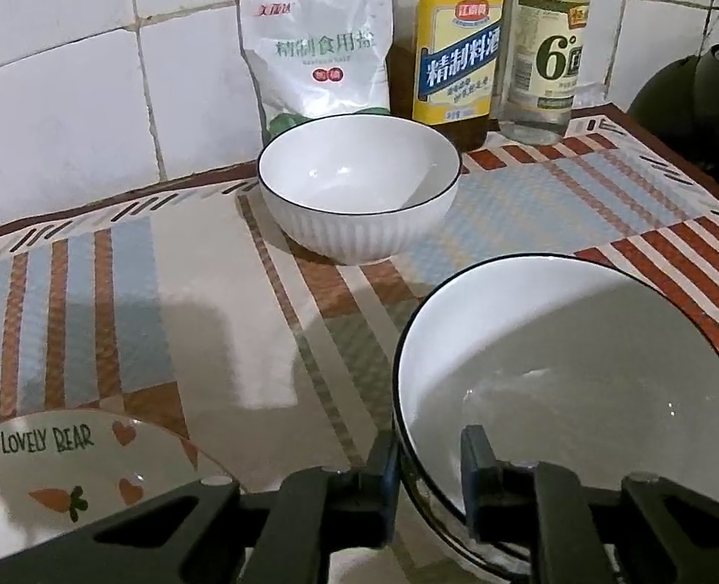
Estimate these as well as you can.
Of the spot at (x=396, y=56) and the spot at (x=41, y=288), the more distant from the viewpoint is the spot at (x=396, y=56).
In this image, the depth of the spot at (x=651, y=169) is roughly 43.3 cm.
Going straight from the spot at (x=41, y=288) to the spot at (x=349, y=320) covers 21.3 cm.
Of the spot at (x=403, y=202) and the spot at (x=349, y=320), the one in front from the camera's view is the spot at (x=349, y=320).
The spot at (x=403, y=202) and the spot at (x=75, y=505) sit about 26.8 cm from each other.
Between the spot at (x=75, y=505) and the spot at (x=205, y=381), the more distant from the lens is the spot at (x=205, y=381).
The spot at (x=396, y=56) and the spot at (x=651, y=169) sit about 24.6 cm from each other.
